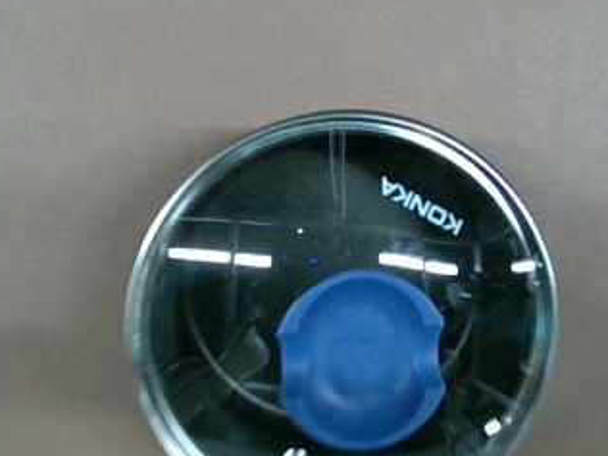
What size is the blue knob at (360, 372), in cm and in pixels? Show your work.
Physical span ≈ 6.1 cm
Edge pixels: (360, 270), (360, 453)
Span in the image = 453 − 270 = 183 px
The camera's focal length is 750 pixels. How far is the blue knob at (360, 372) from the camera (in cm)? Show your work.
Distance from the camera = focal length × physical span / span in the image = 750 × 6.1 / 183 = 25.0 cm
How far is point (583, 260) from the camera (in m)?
0.40
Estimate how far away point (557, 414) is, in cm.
40.5
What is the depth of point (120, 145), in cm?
36.5
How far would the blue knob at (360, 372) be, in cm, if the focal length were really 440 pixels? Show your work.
Distance from the camera = focal length × physical span / span in the image = 440 × 6.1 / 183 = 14.7 cm
